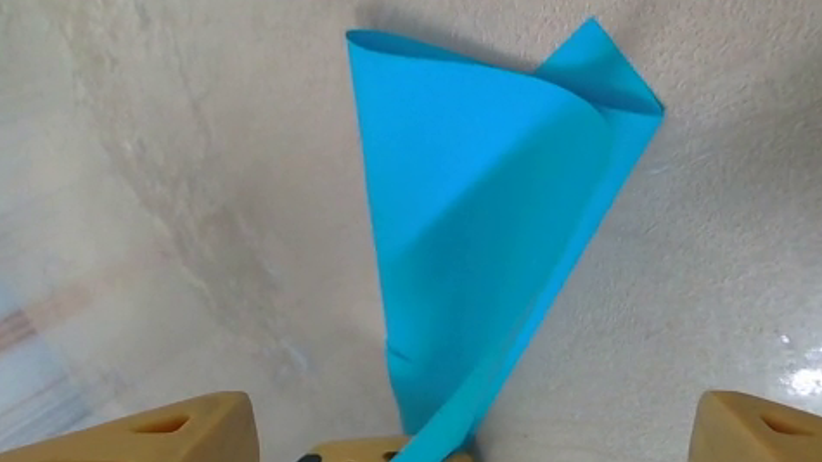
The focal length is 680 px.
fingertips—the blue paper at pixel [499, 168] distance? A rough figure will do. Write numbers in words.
Six centimetres.
